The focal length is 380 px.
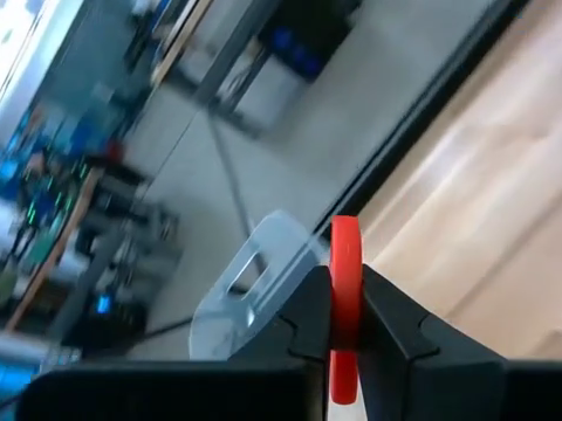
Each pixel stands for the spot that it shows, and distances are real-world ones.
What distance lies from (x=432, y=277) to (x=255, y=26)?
2.400 meters

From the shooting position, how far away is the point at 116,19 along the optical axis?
3.596 metres

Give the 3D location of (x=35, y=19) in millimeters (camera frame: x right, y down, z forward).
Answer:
(-2149, -1682, 3463)

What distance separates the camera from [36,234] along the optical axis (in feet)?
9.937

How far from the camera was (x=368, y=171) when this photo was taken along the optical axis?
348 mm

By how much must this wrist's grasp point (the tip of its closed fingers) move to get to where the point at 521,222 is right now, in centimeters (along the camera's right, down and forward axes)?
(13.5, -1.2, 12.1)

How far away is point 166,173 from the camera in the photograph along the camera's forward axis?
4229 mm

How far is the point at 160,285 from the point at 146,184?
4.583 feet

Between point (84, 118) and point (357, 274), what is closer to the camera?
point (357, 274)

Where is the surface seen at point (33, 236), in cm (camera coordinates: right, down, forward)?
(-190.7, 20.4, 303.3)

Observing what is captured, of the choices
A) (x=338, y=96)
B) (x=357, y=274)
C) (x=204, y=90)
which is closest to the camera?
(x=357, y=274)

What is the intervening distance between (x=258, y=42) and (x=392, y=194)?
2340 mm

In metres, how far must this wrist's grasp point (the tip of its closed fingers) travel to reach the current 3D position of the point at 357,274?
0.020

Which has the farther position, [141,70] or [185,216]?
[141,70]

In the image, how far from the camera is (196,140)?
4032 millimetres

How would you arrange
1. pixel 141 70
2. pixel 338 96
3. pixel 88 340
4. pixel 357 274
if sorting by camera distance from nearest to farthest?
pixel 357 274 < pixel 338 96 < pixel 88 340 < pixel 141 70

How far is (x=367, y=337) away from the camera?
0.080 metres

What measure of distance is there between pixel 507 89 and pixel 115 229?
123.54 inches

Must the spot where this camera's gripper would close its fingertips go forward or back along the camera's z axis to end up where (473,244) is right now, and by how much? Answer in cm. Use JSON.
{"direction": "forward", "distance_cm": 14.1}

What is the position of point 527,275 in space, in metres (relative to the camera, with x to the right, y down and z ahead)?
(0.146, 0.038, 0.213)

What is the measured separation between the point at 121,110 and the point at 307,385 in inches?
171.00

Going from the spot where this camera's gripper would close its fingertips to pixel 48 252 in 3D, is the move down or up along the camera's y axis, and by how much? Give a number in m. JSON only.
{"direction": "down", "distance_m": 0.281}

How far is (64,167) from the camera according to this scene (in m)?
3.328

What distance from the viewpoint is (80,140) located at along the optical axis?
3.959 meters

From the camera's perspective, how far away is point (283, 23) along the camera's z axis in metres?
2.342

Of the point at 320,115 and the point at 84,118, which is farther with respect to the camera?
the point at 84,118

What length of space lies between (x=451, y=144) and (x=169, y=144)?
4.175 m
